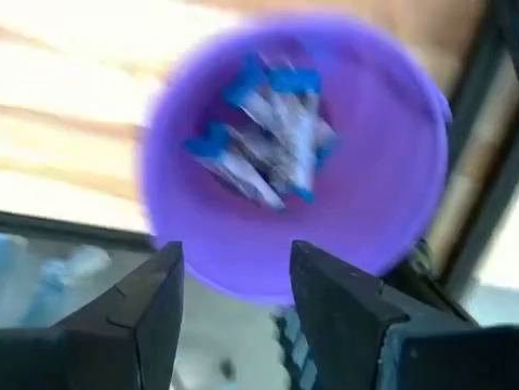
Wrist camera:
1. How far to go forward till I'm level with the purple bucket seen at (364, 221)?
4.0 inches
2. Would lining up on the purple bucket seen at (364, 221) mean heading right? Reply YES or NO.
YES
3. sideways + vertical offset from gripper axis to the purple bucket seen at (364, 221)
right by 3.4 inches / down by 1.4 inches
